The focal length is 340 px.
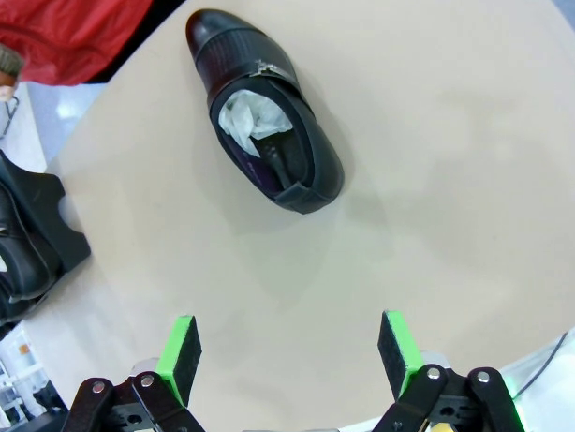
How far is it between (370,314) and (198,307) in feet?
0.749

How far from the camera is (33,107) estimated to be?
1885 millimetres

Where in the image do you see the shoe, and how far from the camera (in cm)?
(267, 133), 33.6 cm

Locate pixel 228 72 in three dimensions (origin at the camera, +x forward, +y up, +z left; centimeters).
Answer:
(28.9, 13.1, 5.3)

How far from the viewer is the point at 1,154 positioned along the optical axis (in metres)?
0.408

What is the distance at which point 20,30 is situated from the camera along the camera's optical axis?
0.392 meters

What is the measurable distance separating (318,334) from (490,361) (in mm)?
208

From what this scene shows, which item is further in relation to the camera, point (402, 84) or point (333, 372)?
point (333, 372)

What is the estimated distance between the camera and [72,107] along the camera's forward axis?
67.30 inches

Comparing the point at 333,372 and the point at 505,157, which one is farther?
the point at 333,372

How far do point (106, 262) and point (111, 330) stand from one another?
0.127 metres

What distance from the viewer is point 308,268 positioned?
376 millimetres

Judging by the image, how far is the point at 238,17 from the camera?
0.360m

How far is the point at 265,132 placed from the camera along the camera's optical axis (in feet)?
1.101

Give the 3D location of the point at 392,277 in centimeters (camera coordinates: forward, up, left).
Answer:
(34.5, -6.5, -11.2)

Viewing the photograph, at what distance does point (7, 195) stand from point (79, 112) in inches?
63.38

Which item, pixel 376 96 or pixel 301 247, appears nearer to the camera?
pixel 376 96

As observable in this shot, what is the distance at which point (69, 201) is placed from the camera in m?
0.508
